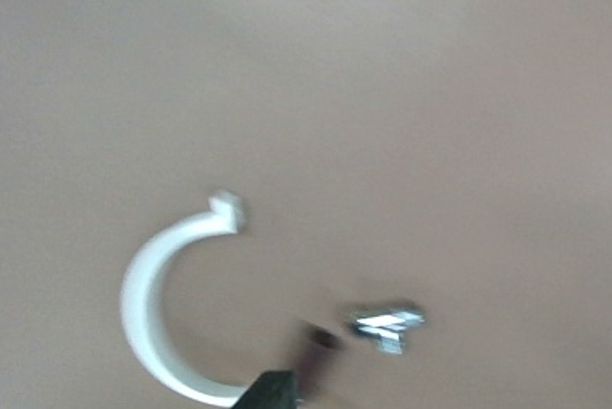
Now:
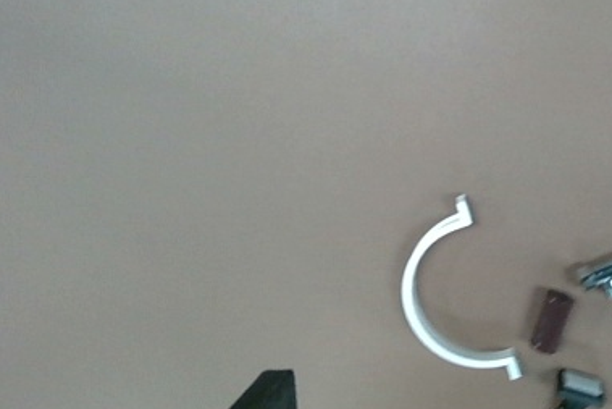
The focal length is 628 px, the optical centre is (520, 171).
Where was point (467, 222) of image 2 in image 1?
[232, 227]
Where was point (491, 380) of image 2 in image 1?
out of view
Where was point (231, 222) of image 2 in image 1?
out of view
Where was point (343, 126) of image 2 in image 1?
[104, 78]
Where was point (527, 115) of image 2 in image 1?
[330, 117]
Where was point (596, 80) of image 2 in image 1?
[420, 95]
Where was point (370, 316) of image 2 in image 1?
[91, 312]
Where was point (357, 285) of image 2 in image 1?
[83, 272]
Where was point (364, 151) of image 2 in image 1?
[124, 113]
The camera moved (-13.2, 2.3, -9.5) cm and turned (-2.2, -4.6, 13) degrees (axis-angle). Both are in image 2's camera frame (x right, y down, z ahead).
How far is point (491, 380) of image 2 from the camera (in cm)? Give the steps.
In image 1: out of view, so can't triangulate
Depth by eye ≈ 67.6 cm
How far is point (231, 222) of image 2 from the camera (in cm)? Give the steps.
In image 1: out of view, so can't triangulate
Depth by eye ≈ 64.2 cm
